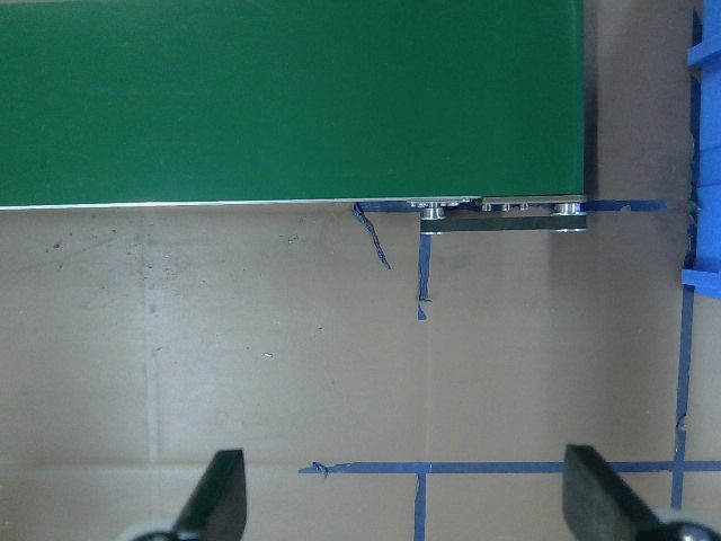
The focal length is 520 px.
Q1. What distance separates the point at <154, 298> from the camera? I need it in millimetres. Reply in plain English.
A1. Along the camera's viewing axis, the point at <154, 298> is 470 millimetres out.

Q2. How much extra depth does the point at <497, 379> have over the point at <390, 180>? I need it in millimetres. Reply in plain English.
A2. The range offset of the point at <497, 379> beyond the point at <390, 180> is 84 millimetres.

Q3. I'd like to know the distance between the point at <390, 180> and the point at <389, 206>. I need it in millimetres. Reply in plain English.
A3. Taking depth into account, the point at <390, 180> and the point at <389, 206> are 71 millimetres apart.

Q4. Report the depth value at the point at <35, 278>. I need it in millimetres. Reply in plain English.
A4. From the viewpoint of this photo, the point at <35, 278> is 468 millimetres away.

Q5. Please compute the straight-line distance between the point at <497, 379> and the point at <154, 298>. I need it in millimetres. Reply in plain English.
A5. Going straight from the point at <497, 379> to the point at <154, 298> covers 318 millimetres.

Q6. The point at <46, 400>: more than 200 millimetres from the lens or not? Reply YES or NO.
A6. YES

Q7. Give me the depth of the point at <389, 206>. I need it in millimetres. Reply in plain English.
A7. The point at <389, 206> lies at roughly 461 millimetres from the camera.

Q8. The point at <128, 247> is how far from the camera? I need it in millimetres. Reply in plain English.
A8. Along the camera's viewing axis, the point at <128, 247> is 465 millimetres out.

